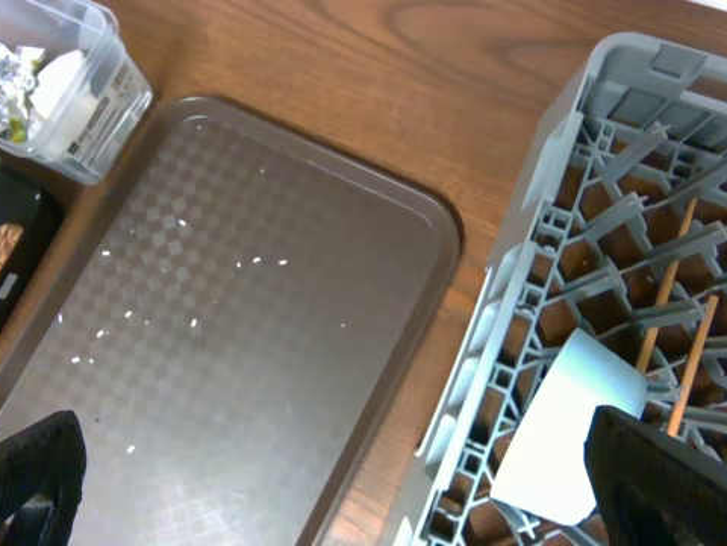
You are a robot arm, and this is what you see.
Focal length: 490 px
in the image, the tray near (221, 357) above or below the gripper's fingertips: above
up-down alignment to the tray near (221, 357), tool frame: down: 16.3 cm
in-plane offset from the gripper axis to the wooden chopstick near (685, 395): right: 25.1 cm, down: 15.7 cm
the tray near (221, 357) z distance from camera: 40.7 cm
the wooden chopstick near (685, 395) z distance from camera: 35.3 cm
